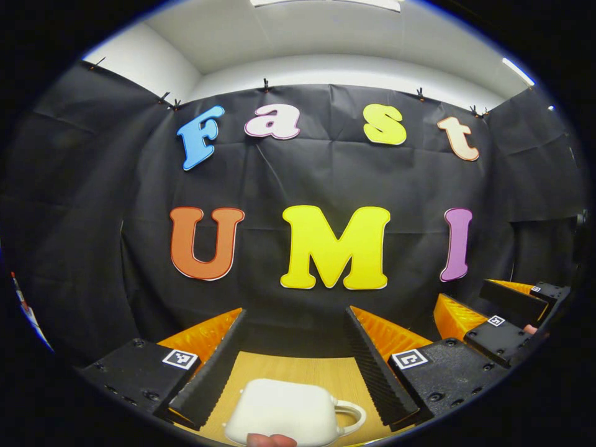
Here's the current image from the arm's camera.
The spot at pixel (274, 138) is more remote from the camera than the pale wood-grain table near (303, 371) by 172 millimetres.
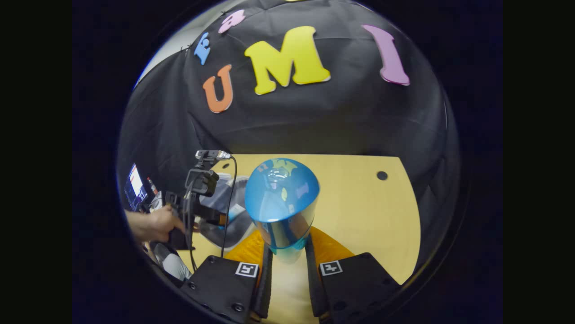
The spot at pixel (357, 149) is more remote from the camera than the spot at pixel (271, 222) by 589 millimetres.
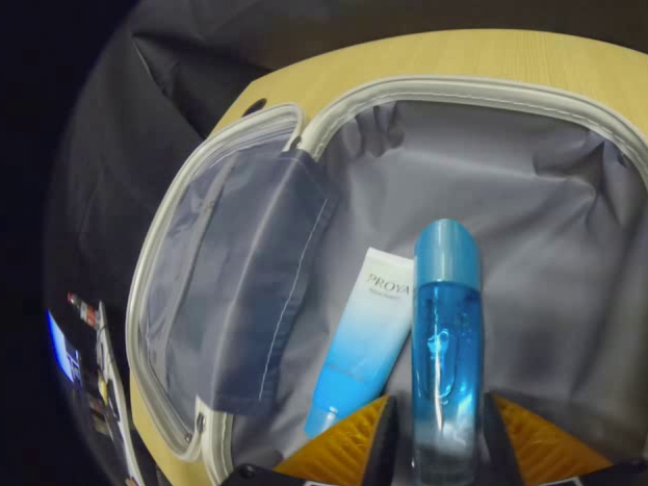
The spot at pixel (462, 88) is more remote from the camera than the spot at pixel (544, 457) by 133 millimetres.
